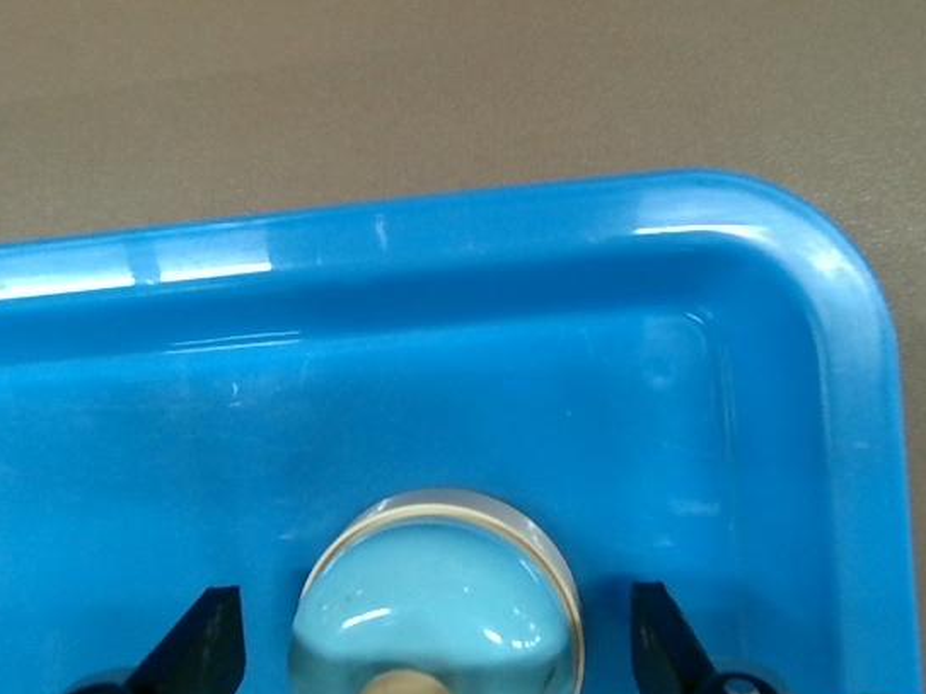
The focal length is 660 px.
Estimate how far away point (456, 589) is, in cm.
12.2
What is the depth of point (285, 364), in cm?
15.5
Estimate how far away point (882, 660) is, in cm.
11.7
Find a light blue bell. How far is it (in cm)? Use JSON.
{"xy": [435, 624], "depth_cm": 11.9}
